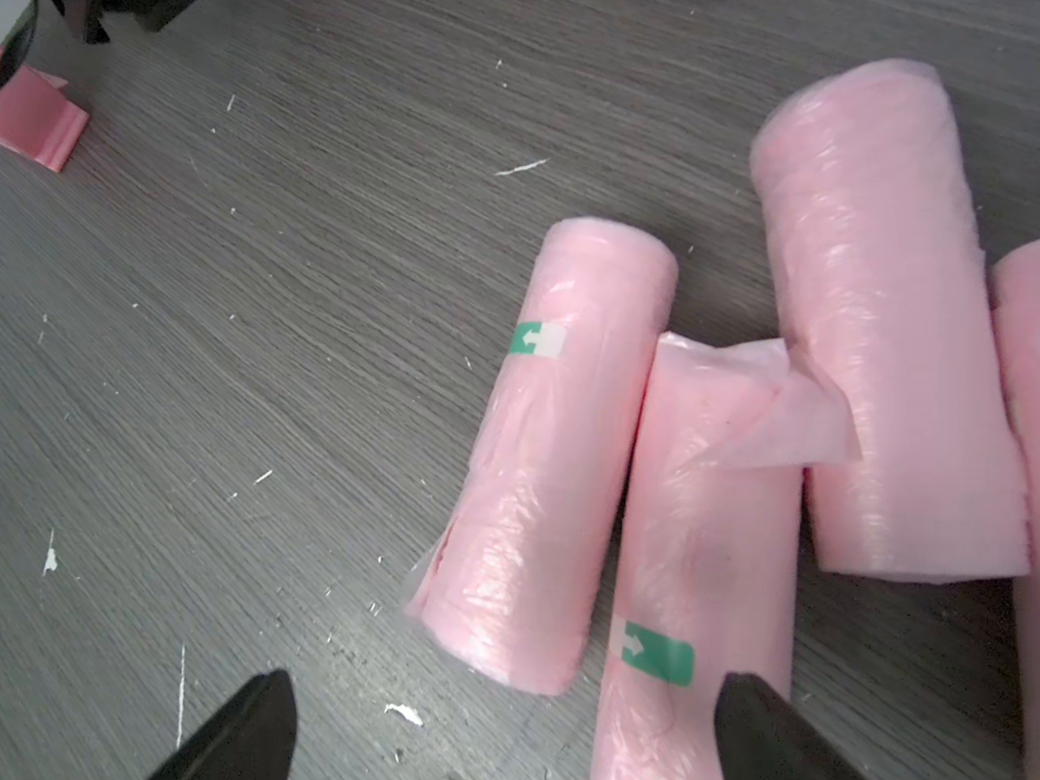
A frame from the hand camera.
Q: Was the camera aimed too far left to have the pink roll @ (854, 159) centred?
A: yes
Q: Sweeping your eyes across from the right edge, would the pink roll be seen after or before the midpoint?
A: before
